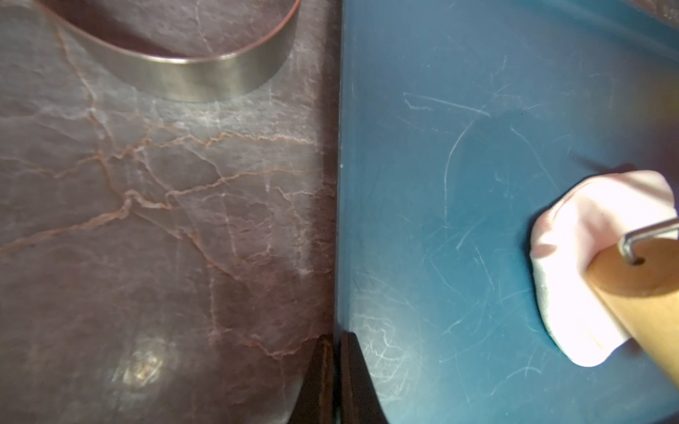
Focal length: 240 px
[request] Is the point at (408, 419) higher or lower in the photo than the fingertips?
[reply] lower
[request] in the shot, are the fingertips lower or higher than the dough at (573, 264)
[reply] lower
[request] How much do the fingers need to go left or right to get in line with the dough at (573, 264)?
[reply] 12.1 centimeters right
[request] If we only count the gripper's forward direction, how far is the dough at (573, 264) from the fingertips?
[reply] 3.5 centimeters
